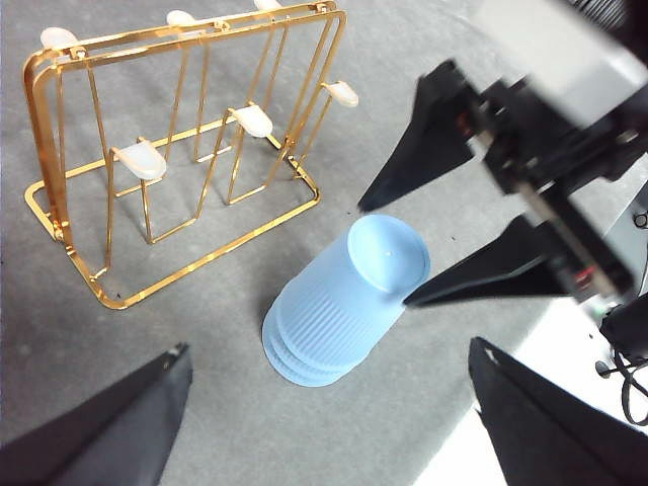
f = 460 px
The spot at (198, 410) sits thirty-three centimetres from the camera.
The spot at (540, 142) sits twenty-two centimetres from the camera.
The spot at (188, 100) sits forty-eight centimetres from the camera.
